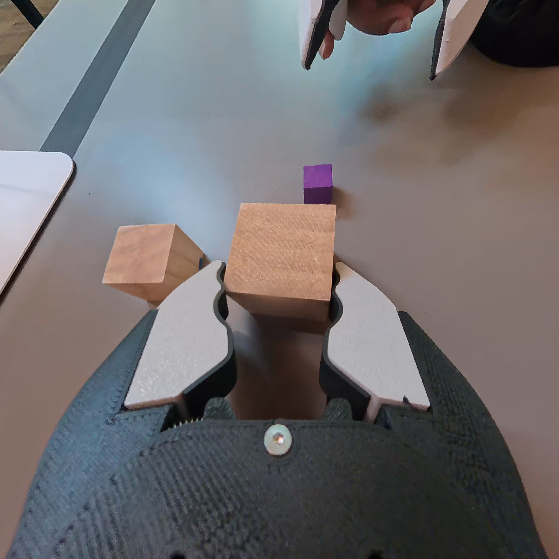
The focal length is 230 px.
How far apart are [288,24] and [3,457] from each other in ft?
1.499

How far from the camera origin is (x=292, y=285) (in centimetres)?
10.7

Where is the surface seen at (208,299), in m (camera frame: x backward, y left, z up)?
(-0.096, 0.029, -0.008)

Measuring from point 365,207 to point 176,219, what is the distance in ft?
0.493

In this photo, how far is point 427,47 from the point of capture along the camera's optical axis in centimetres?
22.2

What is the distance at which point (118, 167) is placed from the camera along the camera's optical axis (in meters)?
0.224

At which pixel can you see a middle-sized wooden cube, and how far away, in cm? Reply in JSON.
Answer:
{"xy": [142, 257], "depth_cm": 13.8}

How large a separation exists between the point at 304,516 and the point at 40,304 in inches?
9.39

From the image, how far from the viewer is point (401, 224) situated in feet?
0.539

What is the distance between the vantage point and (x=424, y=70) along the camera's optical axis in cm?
21.2

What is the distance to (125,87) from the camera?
269mm

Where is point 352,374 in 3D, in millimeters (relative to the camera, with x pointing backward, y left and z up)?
(-68, -21, -27)

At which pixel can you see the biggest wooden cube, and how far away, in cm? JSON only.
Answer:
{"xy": [281, 251], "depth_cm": 11.4}

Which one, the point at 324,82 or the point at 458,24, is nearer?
the point at 458,24

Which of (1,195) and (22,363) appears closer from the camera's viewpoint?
(22,363)

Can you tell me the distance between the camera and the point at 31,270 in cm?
19.5

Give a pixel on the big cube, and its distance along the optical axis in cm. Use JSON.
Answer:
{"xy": [317, 184], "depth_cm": 16.1}

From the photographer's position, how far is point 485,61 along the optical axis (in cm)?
20.5

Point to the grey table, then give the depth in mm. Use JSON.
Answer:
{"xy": [423, 272], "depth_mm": 151}

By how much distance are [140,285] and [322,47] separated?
0.209 m
